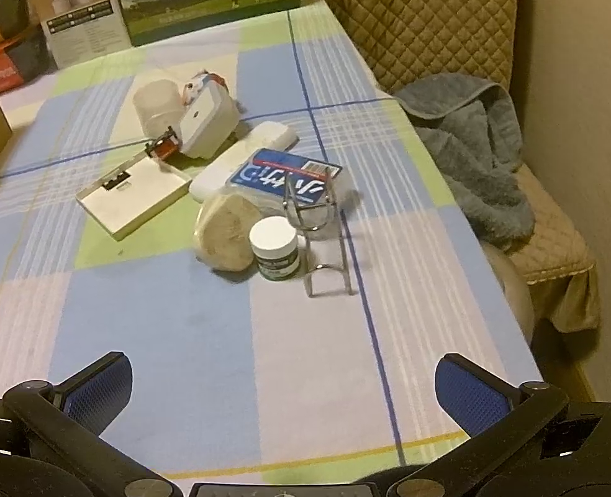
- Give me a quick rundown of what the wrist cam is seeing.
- A table with a checked pastel cloth has a cluster of small items on it, including a lidded jar, a bent wire holder, a labelled pack and a shallow tray. A chair with a quilted cover and a towel on it stands to the right. Two gripper fingers show at the bottom corners.
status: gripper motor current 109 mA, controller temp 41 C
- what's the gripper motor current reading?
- The gripper motor current is 109 mA.
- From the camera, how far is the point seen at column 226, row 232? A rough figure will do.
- about 31 cm
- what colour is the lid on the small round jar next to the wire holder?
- The lid is white.
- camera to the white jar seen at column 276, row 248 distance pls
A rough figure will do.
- about 30 cm
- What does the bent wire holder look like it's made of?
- It looks like metal wire.
